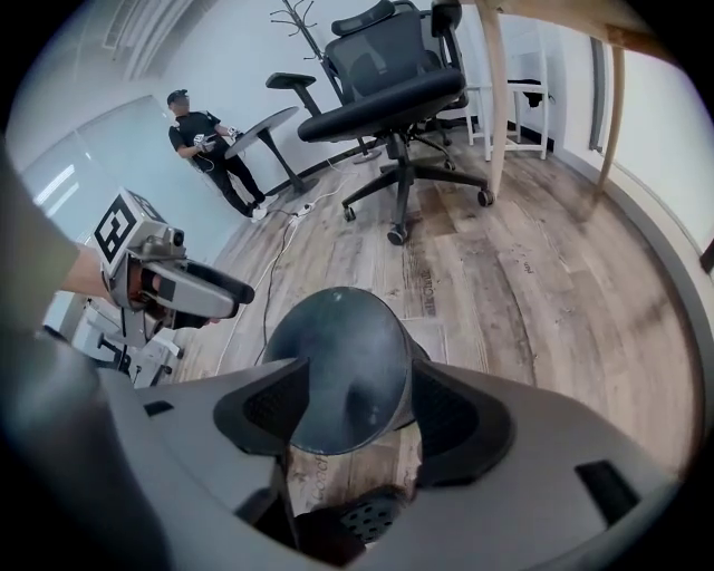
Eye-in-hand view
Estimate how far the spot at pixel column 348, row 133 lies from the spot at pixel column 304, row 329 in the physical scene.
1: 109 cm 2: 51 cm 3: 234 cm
2
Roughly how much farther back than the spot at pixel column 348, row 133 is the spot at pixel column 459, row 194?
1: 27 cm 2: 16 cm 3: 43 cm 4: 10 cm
1
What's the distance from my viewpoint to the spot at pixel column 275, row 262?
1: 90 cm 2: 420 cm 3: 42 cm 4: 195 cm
1
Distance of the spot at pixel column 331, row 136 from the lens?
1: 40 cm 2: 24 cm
1
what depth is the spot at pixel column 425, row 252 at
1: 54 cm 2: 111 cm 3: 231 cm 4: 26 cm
1
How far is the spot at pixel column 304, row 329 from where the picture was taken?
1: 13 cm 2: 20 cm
2
